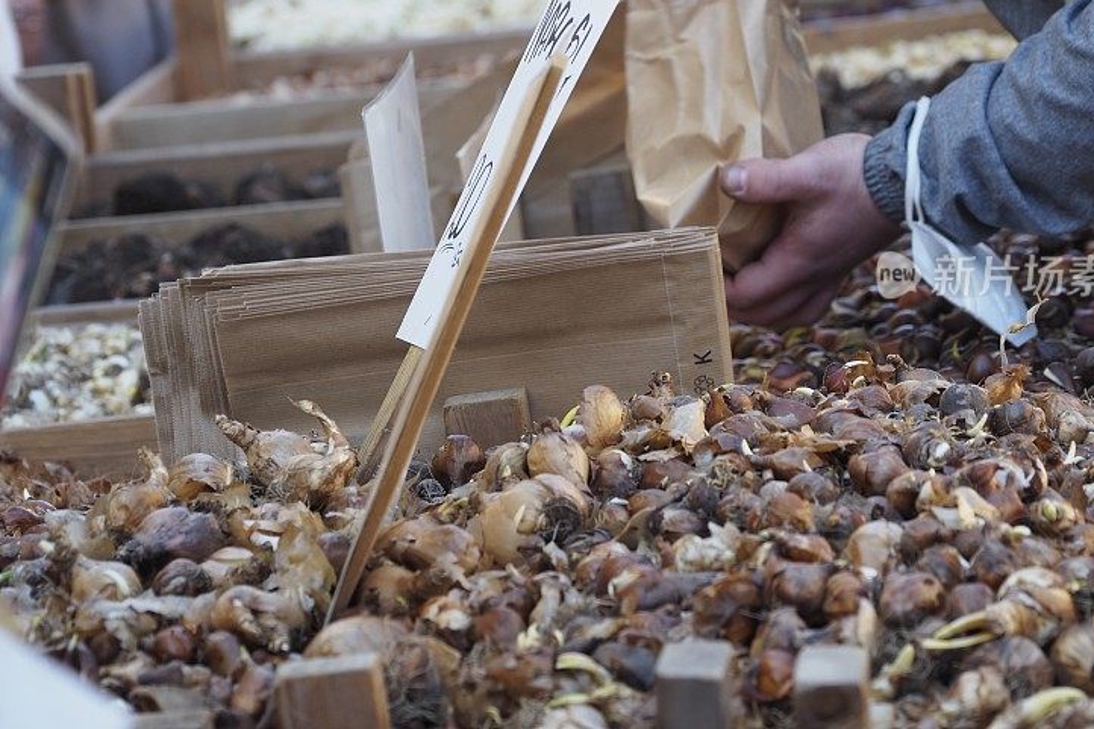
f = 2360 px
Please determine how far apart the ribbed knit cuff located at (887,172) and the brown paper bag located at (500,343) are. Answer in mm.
roughly 293 mm
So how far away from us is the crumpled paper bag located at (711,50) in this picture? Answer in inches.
roughly 61.0 in
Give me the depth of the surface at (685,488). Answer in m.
roughly 1.146 m
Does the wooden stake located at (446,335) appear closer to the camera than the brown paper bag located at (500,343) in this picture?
yep
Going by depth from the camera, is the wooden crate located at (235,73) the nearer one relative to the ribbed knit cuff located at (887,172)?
nope
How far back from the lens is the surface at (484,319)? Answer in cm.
roughly 131.0 cm
